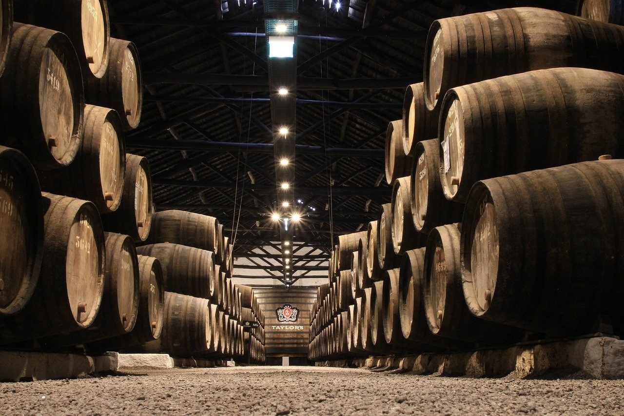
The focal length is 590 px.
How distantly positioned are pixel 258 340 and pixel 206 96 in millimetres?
11747

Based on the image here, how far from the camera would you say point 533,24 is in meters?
3.89

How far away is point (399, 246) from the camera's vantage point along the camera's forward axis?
17.9 ft

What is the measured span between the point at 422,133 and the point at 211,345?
16.7 feet

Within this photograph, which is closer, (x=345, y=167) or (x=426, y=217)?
(x=426, y=217)

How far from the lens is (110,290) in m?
4.16

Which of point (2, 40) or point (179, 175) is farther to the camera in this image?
point (179, 175)

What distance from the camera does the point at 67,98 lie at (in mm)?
3367

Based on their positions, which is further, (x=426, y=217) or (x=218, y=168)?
(x=218, y=168)

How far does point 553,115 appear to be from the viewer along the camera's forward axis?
3291 mm

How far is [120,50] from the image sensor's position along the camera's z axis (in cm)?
459

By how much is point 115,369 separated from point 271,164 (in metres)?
16.2

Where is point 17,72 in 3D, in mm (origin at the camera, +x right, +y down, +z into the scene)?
(-1417, -653, 2824)

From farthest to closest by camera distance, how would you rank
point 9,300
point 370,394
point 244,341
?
point 244,341 → point 9,300 → point 370,394

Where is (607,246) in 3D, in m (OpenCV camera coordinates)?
(1.39, 0.18, 2.75)

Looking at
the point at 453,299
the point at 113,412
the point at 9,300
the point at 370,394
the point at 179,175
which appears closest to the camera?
the point at 113,412

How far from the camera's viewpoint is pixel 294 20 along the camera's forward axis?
8.43 meters

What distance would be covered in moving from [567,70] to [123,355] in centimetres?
498

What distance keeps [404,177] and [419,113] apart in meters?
0.65

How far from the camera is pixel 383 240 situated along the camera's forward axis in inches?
244

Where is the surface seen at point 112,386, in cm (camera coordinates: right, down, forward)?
(-98, 87, 288)

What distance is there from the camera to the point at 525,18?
155 inches

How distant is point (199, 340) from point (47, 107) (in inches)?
188
